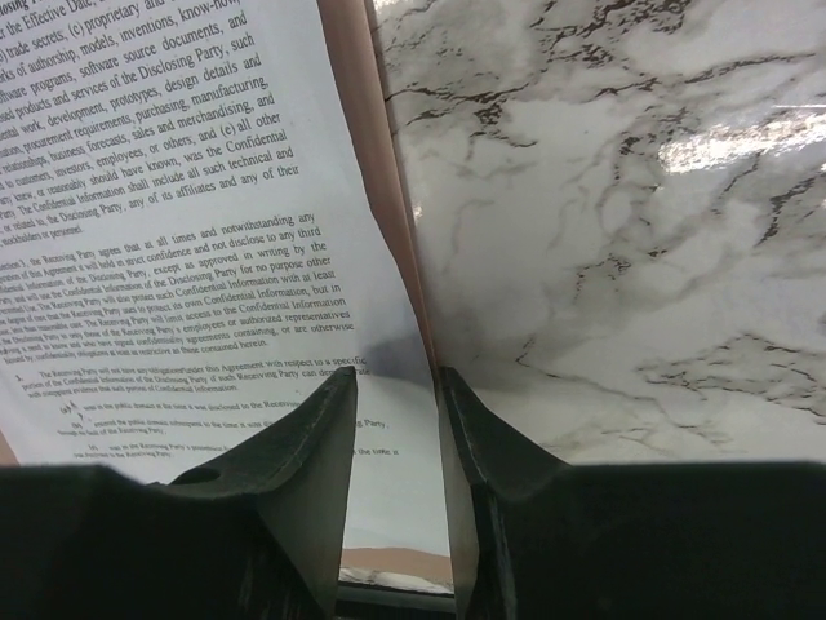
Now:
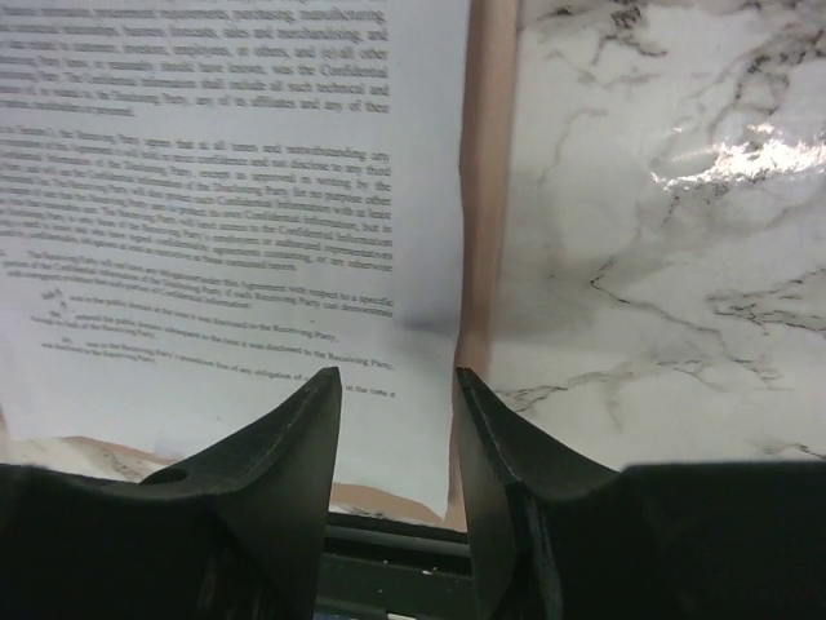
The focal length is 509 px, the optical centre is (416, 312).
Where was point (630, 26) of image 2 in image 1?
[495, 122]
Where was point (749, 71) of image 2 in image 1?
[621, 153]
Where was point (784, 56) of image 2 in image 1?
[652, 136]
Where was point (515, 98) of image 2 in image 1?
[404, 196]
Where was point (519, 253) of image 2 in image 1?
[442, 336]
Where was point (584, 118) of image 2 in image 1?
[472, 208]
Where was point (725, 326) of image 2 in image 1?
[661, 393]
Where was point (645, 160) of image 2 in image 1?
[542, 243]
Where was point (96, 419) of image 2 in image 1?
hidden
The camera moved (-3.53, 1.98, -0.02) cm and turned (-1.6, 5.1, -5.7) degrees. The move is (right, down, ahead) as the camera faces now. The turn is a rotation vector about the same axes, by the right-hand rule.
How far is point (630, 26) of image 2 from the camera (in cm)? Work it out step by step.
Match in image 1: (495, 122)
Lens distortion: small
With the camera's turn undone = (495, 122) rotated by (1.6, -5.1, 5.7) degrees = (469, 115)
Parallax in x = 469 - 630 = -161 px
Pixels from centre = 469 - 416 = 53 px
Depth = (focal length × move right - pixels from centre × move ahead) / parallax = (509 × (-3.53) - 53 × (-0.02)) / (-161) = (-1796.77 - (-1.06)) / (-161) = -1795.71 / (-161) = 11.2 cm
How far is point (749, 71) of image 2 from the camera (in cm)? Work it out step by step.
Match in image 1: (621, 153)
Lens distortion: small
With the camera's turn undone = (621, 153) rotated by (1.6, -5.1, 5.7) degrees = (586, 161)
Parallax in x = 586 - 749 = -163 px
Pixels from centre = 586 - 416 = 170 px
Depth = (focal length × move right - pixels from centre × move ahead) / parallax = (509 × (-3.53) - 170 × (-0.02)) / (-163) = (-1796.77 - (-3.4)) / (-163) = -1793.37 / (-163) = 11.0 cm
